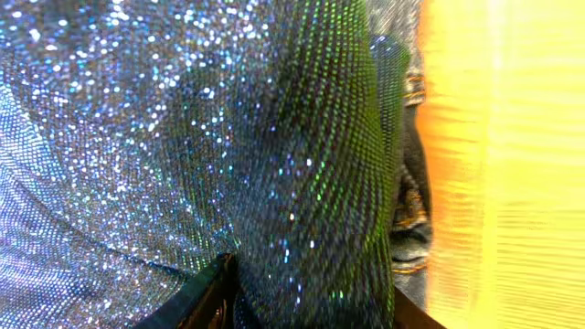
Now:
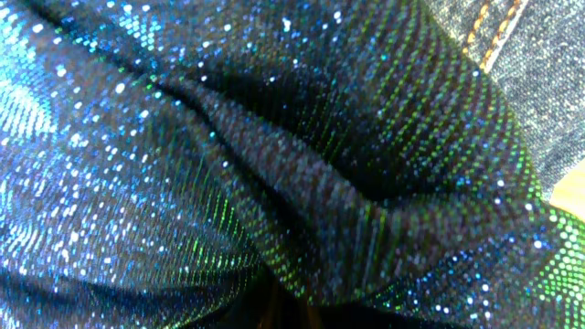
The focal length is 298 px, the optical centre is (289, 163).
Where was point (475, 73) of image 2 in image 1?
out of view
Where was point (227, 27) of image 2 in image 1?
out of view
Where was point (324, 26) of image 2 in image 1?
out of view
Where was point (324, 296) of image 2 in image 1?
on the gripper
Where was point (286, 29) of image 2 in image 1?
out of view
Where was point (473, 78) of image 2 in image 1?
out of view
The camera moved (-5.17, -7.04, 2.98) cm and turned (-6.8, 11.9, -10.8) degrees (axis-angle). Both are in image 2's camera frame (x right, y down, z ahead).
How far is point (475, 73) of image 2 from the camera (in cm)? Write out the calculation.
Match in image 1: out of view, so can't triangulate
Estimated depth ~ 7.0 cm
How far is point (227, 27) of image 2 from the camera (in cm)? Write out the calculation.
Match in image 1: out of view, so can't triangulate
Estimated depth ~ 7.1 cm
